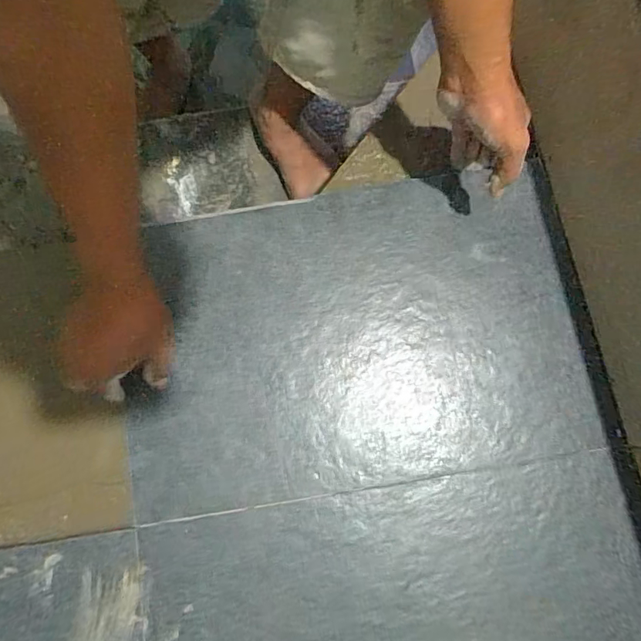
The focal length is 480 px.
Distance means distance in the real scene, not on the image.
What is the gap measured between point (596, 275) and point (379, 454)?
0.302m

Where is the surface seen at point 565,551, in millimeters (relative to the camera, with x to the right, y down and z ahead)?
(249, 234, 516)

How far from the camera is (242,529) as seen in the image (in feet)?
1.655

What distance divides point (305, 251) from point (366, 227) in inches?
3.02

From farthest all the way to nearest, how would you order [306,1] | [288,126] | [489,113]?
[288,126]
[306,1]
[489,113]

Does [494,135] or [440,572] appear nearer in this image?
[494,135]

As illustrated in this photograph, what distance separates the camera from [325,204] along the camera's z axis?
0.552m

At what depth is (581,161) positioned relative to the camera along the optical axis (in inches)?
20.20

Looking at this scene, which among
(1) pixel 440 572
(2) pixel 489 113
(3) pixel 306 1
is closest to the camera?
(2) pixel 489 113

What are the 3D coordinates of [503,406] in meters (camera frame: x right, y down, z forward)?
(0.198, 0.093, 0.538)

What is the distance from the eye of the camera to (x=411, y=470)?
1.716 feet

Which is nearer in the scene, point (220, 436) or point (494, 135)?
point (494, 135)

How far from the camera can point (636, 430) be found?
0.516 metres

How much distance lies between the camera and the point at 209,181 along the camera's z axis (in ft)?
2.552

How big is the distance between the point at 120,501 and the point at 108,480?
2.6 centimetres

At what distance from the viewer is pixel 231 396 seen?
20.49 inches

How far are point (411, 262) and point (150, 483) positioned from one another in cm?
37.4

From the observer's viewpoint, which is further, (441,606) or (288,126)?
(288,126)

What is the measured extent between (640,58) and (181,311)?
49.8cm

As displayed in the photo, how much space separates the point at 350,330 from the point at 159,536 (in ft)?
0.964

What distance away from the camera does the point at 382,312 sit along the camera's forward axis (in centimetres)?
54.3

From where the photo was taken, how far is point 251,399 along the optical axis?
520mm

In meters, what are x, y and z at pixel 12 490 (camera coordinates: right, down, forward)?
(-0.330, 0.182, 0.507)
